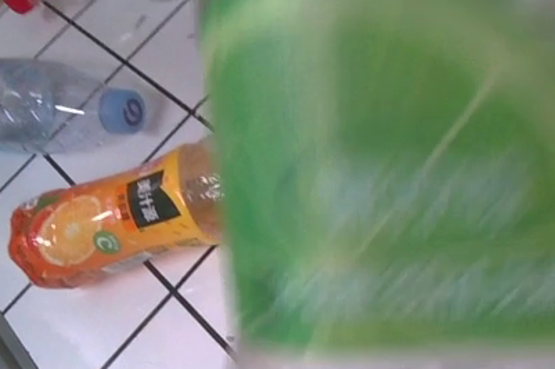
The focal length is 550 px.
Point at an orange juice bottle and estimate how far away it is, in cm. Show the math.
Position in the image: (82, 232)
Opposite edges: (102, 179), (129, 266)
Apparent size = √((129 - 102)² + (266 - 179)²) = 91 px
Physical size ≈ 5.4 cm
Depth = focal length · physical size / apparent size = 550 · 5.4 / 91 = 32.6 cm
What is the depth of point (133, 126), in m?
0.386
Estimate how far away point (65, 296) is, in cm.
37.4
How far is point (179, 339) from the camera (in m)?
0.333
